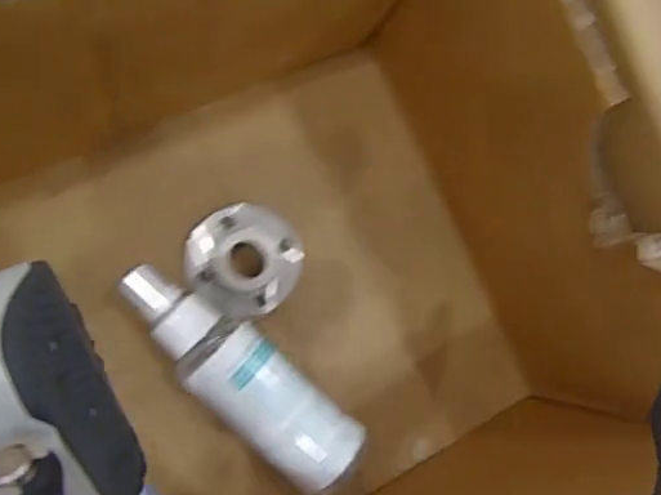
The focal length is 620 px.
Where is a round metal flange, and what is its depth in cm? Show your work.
Location: (245, 257)
Endpoints: (198, 224), (288, 293)
Size in the image = √((288 - 198)² + (293 - 224)²) = 113 px
Real size ≈ 5.3 cm
Depth = focal length × real size / size in the image = 620 × 5.3 / 113 = 29.1 cm
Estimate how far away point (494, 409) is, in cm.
35.4
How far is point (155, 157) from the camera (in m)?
0.302
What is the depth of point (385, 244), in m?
0.340
